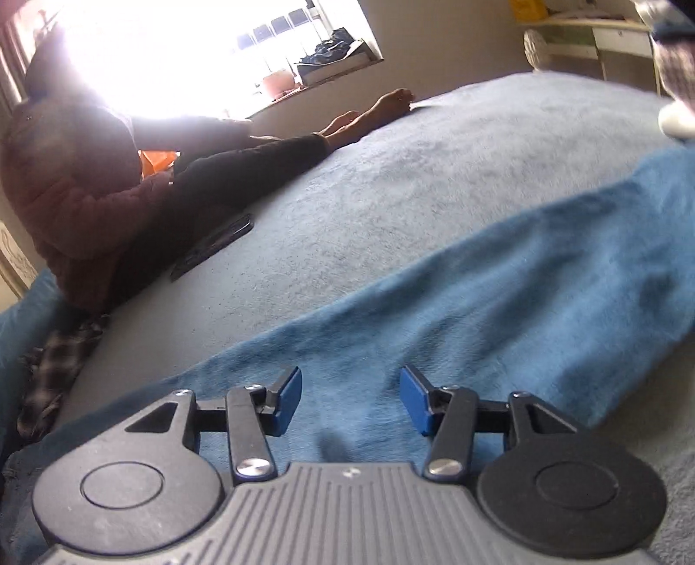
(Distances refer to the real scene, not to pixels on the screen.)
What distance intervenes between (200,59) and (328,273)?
2.081 meters

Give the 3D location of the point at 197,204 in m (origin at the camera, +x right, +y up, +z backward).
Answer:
(-0.275, 0.170, -0.525)

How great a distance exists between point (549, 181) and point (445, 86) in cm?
130.5

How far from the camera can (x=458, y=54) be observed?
1.111 metres

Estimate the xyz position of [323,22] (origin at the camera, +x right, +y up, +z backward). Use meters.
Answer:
(-0.159, 1.620, -1.405)

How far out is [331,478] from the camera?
0.059 m

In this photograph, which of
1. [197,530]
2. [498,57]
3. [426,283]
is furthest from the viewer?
[498,57]

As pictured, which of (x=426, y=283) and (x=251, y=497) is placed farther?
(x=426, y=283)

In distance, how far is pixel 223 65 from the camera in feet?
4.942

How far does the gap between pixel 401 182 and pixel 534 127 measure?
0.210 meters

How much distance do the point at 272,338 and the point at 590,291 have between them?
19.9 cm

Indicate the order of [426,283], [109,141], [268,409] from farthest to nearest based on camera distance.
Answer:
[109,141], [426,283], [268,409]

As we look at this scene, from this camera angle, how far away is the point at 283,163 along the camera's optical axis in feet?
1.861

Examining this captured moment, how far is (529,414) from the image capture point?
0.083 meters

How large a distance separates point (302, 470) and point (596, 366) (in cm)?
13.0

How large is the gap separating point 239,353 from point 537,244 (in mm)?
212

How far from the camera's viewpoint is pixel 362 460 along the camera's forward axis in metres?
0.130

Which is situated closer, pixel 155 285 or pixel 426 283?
pixel 426 283

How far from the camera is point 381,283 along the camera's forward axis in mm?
211

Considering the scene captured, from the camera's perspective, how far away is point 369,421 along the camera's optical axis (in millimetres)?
147

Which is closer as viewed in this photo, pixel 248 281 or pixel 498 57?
pixel 248 281

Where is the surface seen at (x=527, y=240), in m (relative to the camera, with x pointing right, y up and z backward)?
(0.115, 0.038, -0.188)

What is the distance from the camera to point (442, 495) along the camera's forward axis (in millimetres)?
53
